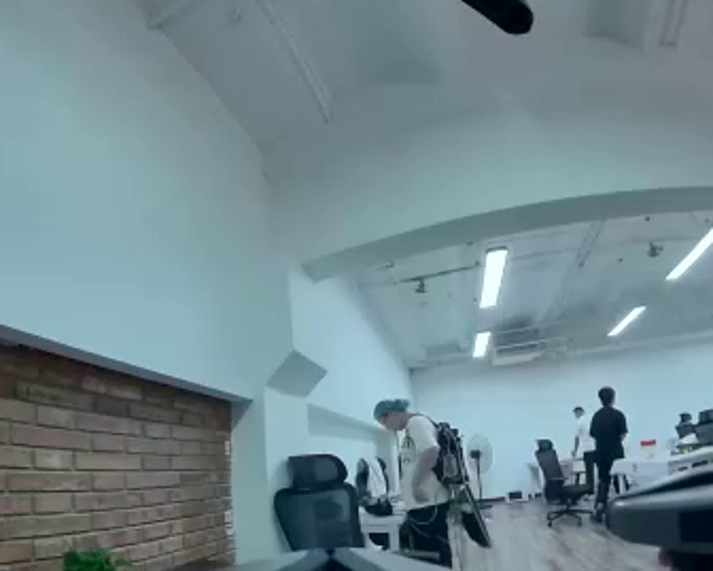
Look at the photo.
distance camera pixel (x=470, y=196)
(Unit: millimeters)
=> Approx. 1540 millimeters
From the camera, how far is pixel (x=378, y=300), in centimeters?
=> Approx. 383.5 centimeters
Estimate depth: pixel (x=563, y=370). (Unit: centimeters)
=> Approx. 500.3 centimeters
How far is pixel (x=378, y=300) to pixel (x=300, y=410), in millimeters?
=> Approx. 2432 millimeters
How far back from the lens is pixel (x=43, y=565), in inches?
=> Approx. 13.7 inches
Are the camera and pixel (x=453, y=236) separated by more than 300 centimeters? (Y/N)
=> N
